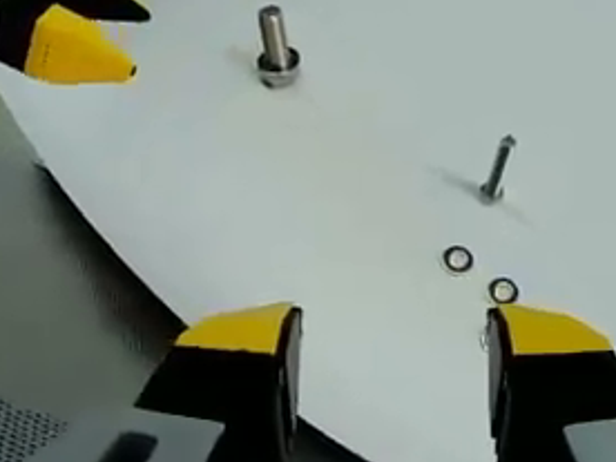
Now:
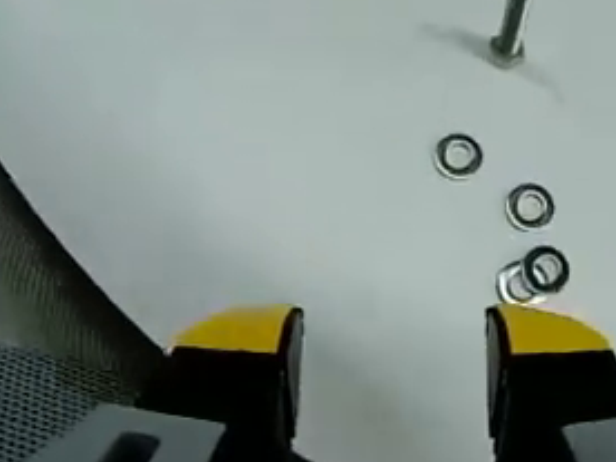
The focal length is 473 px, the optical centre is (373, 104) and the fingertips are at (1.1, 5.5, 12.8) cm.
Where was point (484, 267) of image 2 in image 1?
[471, 330]
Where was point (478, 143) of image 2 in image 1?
[470, 253]
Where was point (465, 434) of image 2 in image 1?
[468, 436]
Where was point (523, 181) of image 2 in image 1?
[499, 276]
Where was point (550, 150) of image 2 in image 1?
[517, 259]
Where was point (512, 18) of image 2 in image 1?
[495, 174]
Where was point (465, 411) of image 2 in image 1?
[459, 420]
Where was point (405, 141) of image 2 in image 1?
[416, 252]
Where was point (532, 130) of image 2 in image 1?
[506, 246]
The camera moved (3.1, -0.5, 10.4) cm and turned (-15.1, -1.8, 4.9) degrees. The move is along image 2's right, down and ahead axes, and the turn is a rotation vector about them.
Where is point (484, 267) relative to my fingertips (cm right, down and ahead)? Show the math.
In image 1: (471, 330)
Lens distortion: too large to triangulate
Depth by eye ≈ 16.5 cm
Right of the camera ≈ 4.1 cm
Down from the camera ≈ 6.0 cm
From the fingertips = (right, down, depth) − fingertips = (4.1, 6.0, 16.5) − (1.1, 5.5, 12.8) = (3.0, 0.5, 3.7) cm
Would closing now pinch that exact spot? no
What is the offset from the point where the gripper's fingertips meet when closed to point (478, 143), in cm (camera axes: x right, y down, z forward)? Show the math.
In image 1: (470, 253)
Lens distortion: too large to triangulate
Depth by eye ≈ 18.9 cm
Right of the camera = (x − centre x) × depth / focal length = (478 − 373) × 18.9 / 473 = 4.2 cm
Down from the camera = (y − centre y) × depth / focal length = (143 − 104) × 18.9 / 473 = 1.6 cm
From the fingertips = (right, down, depth) − fingertips = (4.2, 1.6, 18.9) − (1.1, 5.5, 12.8) = (3.1, -3.9, 6.1) cm
Would closing now pinch that exact spot? no
